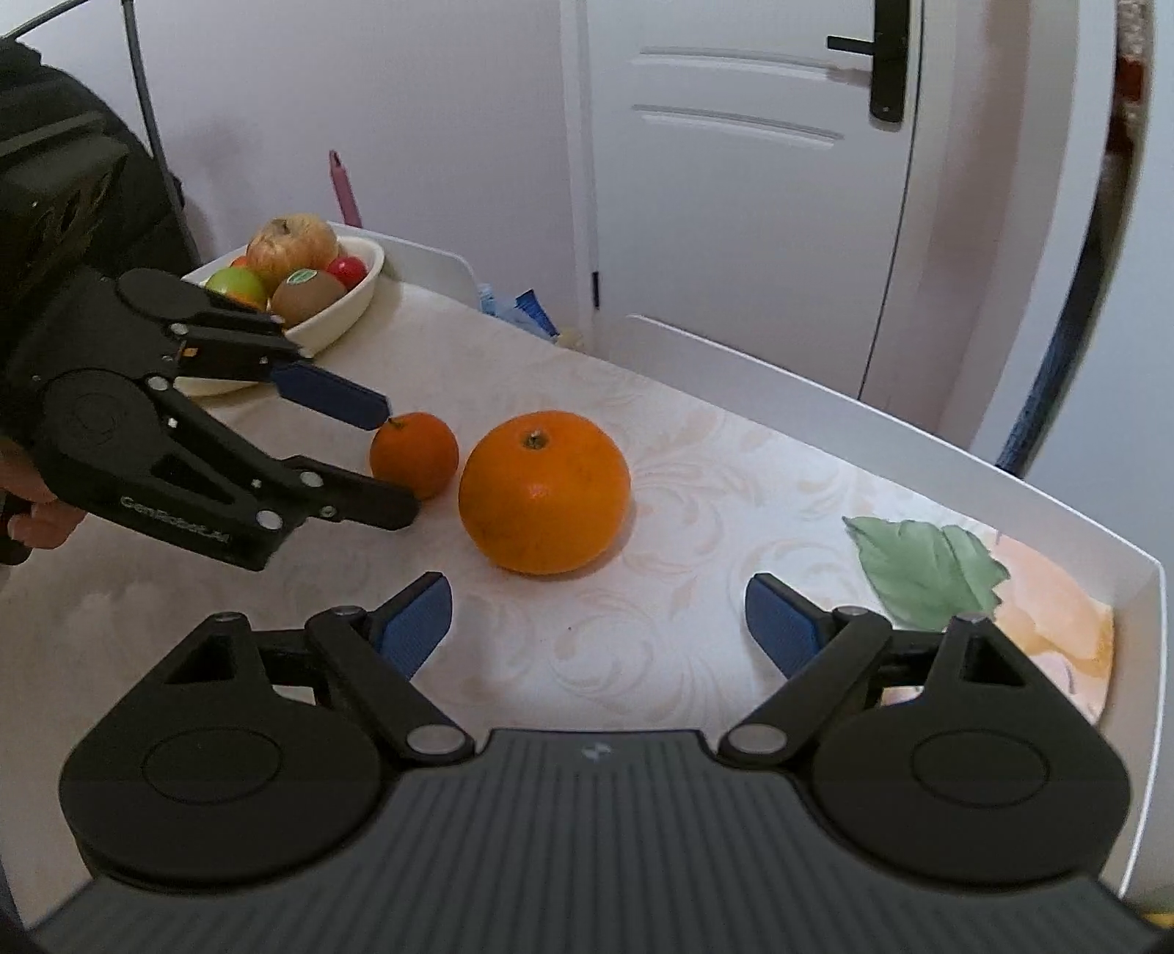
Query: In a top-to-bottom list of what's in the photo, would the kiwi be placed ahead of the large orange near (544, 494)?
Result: yes
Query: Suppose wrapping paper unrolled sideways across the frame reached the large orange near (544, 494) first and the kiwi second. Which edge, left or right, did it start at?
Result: right
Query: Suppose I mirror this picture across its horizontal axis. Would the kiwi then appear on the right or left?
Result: left
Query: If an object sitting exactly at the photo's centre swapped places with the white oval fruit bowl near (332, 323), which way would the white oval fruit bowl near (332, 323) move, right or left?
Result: right
